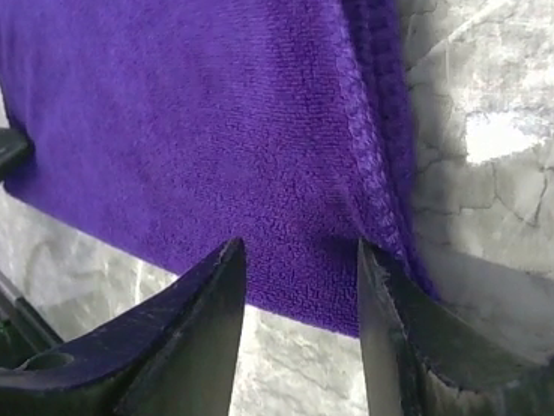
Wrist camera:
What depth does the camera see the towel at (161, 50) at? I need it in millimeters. Close to 189 millimeters.
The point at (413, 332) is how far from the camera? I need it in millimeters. I'd estimate 88 millimeters.
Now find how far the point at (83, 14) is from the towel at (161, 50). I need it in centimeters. Looks like 6.0 centimeters.
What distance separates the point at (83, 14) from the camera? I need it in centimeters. Somewhere near 22.8 centimeters.
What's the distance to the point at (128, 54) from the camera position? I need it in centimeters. It's about 20.8 centimeters away.
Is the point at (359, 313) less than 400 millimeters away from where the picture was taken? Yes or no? yes
